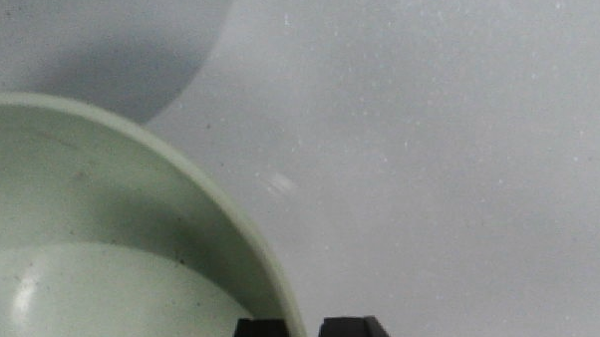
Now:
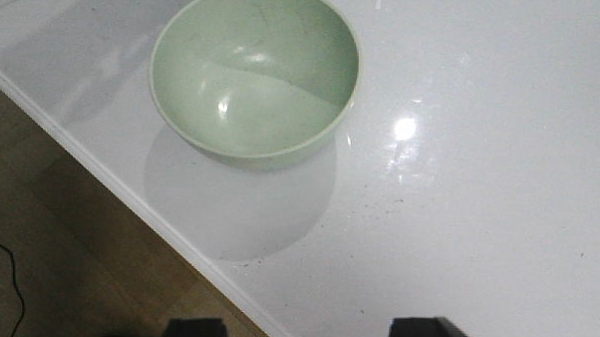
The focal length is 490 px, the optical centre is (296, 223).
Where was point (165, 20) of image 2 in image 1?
out of view
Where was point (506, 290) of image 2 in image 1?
out of view
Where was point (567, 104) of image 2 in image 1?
out of view
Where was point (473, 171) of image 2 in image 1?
out of view
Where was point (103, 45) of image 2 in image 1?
out of view
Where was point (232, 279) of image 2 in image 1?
out of view
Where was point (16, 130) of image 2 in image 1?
out of view
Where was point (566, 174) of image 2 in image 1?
out of view
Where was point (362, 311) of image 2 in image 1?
out of view
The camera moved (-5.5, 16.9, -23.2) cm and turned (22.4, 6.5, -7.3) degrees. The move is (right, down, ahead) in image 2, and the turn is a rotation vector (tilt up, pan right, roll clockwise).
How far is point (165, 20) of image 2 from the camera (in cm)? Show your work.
In image 1: out of view, so can't triangulate
Depth by eye ≈ 40.5 cm
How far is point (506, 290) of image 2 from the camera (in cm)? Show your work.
In image 1: out of view, so can't triangulate
Depth by eye ≈ 31.8 cm
